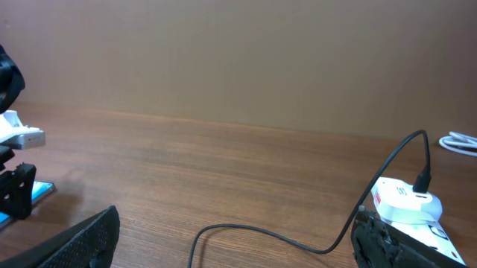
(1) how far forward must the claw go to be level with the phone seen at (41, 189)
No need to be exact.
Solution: Approx. 24 cm.
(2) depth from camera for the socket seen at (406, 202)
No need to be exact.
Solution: Depth: 29 cm.
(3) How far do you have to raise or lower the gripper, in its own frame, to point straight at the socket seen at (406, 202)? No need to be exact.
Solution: Move the gripper 13 cm down.
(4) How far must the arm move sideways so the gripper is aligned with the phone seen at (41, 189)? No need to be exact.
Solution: About 32 cm left, I think.
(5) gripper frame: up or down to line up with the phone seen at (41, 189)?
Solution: Go down.
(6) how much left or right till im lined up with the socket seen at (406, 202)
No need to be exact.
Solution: Something like 21 cm right.
